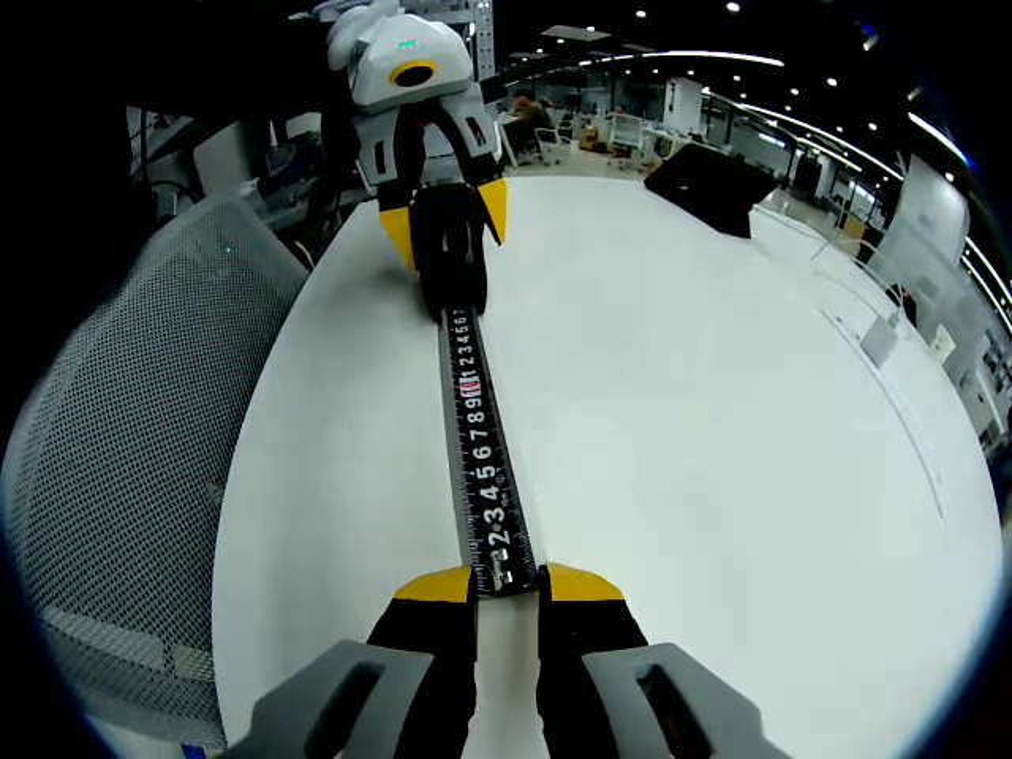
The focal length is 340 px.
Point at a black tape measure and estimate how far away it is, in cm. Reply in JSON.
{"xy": [503, 565], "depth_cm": 11.6}
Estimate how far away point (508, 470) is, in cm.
14.7
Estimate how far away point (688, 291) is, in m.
0.25
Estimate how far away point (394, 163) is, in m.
0.18
